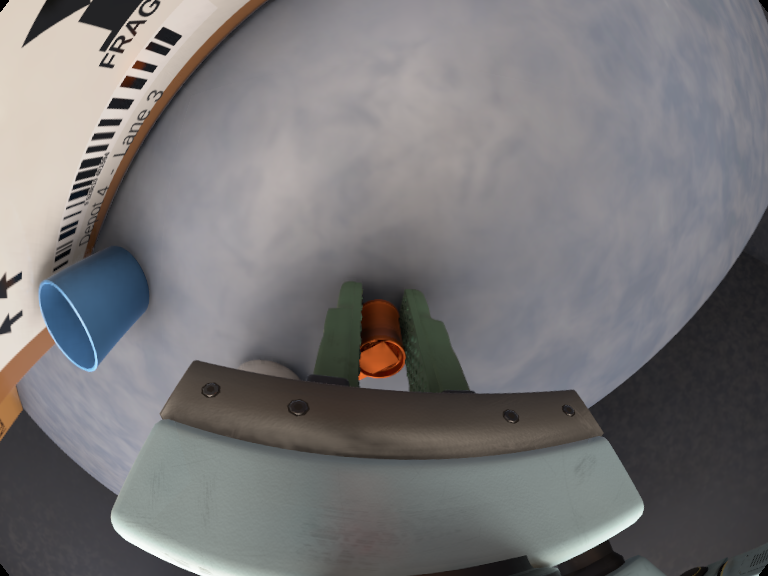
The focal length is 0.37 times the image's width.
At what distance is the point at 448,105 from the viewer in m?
0.111

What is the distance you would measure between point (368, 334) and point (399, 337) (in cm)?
1.5

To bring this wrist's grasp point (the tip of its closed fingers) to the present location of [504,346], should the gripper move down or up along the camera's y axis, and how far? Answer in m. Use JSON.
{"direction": "down", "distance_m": 0.032}

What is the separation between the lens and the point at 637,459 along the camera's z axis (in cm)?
77.0

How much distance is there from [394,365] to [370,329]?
2.1 centimetres

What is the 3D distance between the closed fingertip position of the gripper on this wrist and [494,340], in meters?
0.080

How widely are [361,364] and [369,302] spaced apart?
0.035m

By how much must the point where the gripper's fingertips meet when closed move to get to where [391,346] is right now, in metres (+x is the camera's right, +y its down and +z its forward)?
(0.005, 0.019, -0.026)

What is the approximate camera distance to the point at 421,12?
0.291ft

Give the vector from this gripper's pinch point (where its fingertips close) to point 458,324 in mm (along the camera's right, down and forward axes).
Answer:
(46, 14, 13)

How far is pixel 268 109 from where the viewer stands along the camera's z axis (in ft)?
0.353

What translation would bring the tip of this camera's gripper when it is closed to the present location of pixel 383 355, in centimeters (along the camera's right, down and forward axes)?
(0.2, 2.3, -2.7)

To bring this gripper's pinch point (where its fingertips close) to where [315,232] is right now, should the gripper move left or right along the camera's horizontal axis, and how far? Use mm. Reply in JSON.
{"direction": "left", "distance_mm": 32}

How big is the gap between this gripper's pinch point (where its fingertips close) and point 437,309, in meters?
0.033

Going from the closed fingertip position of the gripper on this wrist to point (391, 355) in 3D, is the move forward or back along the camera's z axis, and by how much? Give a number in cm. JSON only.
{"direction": "back", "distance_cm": 2.7}

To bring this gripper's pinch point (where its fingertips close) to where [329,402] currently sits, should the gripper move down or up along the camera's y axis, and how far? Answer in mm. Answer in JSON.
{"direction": "down", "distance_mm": 18}

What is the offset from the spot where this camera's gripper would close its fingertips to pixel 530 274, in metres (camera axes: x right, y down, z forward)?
(0.088, -0.015, 0.000)

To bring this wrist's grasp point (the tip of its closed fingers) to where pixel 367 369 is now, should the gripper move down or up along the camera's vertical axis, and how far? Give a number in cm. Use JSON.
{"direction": "down", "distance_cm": 3.1}

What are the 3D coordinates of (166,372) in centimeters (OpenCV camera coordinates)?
(-17.6, 6.8, 17.6)

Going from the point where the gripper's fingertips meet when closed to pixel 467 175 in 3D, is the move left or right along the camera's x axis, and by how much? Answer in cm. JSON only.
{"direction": "right", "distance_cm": 4.2}
